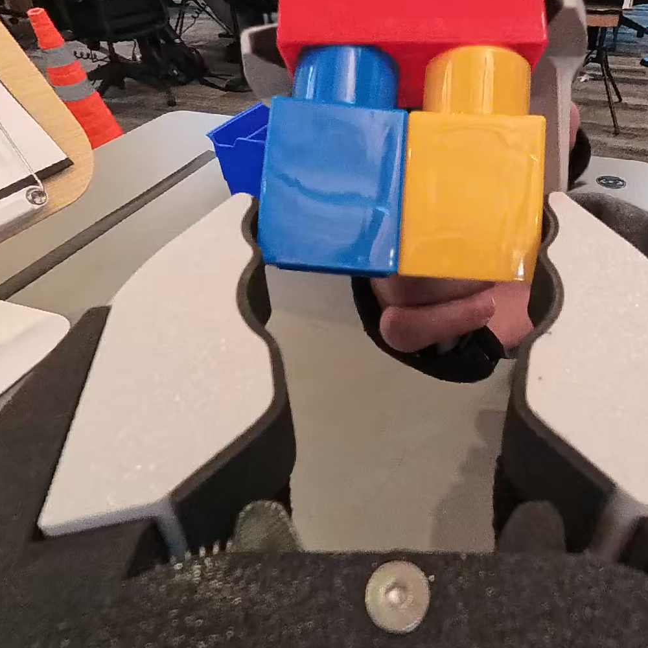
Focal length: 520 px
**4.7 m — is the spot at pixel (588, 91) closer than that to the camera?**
Yes

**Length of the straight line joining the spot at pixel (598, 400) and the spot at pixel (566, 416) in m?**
About 0.006 m

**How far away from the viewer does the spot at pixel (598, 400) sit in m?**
About 0.070 m

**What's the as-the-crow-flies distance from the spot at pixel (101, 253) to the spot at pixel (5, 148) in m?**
About 0.191 m

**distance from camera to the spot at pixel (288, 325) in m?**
About 0.444 m

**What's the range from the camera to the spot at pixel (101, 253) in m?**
About 0.554 m

